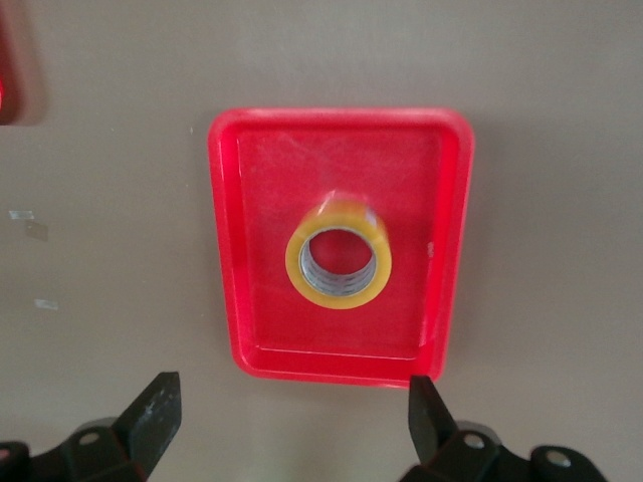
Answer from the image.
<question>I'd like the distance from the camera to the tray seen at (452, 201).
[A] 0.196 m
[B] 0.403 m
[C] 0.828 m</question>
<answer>B</answer>
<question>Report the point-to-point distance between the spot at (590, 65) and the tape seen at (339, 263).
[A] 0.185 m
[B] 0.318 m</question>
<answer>B</answer>
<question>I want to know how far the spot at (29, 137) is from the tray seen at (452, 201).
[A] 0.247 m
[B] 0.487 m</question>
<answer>B</answer>
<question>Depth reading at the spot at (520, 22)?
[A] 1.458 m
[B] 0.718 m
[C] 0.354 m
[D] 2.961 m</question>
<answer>C</answer>
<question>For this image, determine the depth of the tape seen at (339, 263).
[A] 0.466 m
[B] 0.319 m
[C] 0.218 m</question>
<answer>A</answer>
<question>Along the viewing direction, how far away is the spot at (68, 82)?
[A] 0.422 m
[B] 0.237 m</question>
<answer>A</answer>
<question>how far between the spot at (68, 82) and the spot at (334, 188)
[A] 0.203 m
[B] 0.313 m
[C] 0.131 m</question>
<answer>B</answer>
